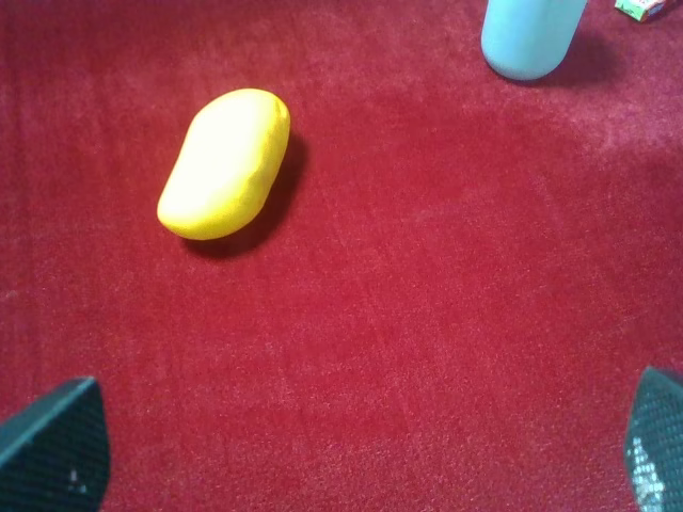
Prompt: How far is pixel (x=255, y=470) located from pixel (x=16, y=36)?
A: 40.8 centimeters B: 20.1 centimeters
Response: A

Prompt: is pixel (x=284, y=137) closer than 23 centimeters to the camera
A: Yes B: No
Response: B

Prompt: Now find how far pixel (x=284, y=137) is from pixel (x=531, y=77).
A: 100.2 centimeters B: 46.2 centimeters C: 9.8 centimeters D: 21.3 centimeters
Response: D

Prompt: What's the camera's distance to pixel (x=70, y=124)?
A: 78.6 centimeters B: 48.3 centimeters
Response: B

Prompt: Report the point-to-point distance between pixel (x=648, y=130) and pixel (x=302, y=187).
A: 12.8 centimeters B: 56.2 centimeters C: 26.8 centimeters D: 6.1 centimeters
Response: C

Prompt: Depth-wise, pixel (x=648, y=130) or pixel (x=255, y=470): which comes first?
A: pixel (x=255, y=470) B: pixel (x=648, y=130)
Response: A

